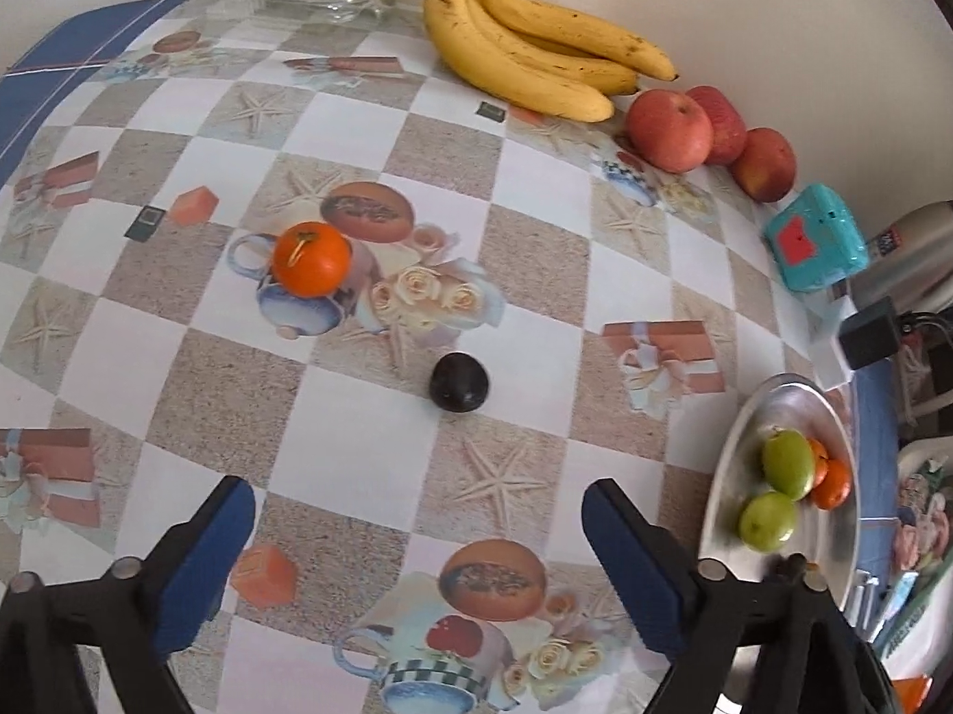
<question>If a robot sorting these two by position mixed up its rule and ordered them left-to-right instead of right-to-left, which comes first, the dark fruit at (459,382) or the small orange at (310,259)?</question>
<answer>the small orange</answer>
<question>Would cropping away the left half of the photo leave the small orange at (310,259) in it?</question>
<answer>no</answer>
